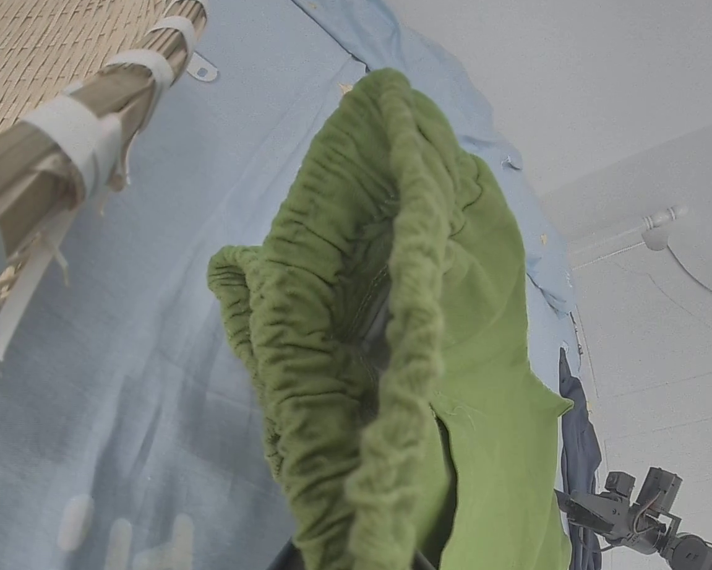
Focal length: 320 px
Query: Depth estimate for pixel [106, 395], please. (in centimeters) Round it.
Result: ~8 centimeters
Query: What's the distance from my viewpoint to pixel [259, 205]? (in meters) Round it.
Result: ~0.16 meters
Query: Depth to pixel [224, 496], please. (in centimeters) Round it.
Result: ~9 centimeters
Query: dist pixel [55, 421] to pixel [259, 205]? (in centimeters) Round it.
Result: ~13 centimeters
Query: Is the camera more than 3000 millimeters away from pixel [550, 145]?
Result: no
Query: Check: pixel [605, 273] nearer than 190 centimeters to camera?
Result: yes
